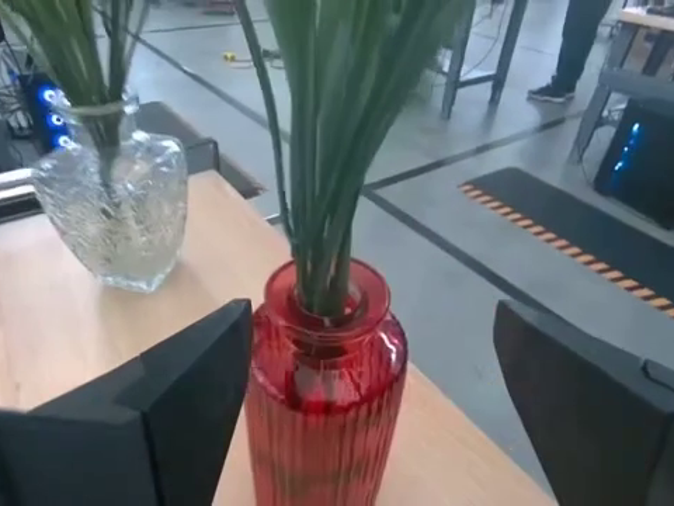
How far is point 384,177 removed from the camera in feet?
7.98

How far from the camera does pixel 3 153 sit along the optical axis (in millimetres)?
1815

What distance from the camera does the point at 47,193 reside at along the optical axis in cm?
25.2

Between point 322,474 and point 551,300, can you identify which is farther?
point 551,300

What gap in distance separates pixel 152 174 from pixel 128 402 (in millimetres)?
230

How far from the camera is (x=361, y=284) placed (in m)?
0.13

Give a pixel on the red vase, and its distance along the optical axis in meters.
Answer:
[323,387], 0.126 meters

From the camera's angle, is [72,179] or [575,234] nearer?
[72,179]

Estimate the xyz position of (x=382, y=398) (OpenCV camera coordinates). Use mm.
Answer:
(13, 41, 130)

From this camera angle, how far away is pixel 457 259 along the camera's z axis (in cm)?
195.6

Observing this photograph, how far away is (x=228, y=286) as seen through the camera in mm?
315

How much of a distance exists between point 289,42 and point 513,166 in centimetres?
279.4

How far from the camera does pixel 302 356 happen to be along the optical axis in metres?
0.13

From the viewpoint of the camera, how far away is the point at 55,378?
0.816 ft

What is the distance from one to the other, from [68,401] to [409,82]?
8.0cm

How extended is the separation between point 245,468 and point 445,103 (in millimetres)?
3251

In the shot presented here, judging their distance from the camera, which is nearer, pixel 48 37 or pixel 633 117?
pixel 48 37

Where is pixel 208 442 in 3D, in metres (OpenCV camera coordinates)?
(-0.023, 0.034, 0.081)
